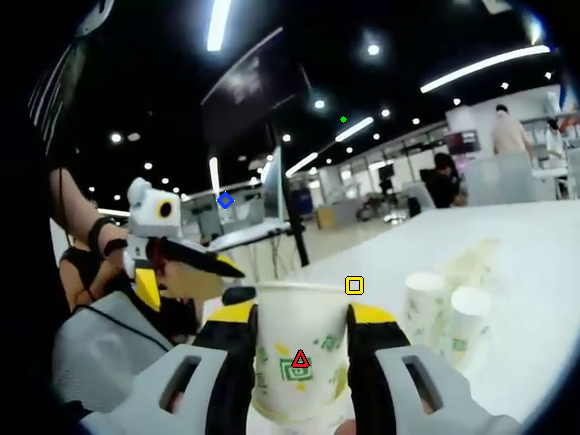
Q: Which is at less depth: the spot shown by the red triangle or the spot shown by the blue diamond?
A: the spot shown by the red triangle
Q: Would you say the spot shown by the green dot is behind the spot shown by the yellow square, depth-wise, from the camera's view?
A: yes
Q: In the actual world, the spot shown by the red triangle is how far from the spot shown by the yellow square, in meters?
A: 0.34 m
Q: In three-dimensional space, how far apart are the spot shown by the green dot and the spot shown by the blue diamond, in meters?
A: 4.10 m
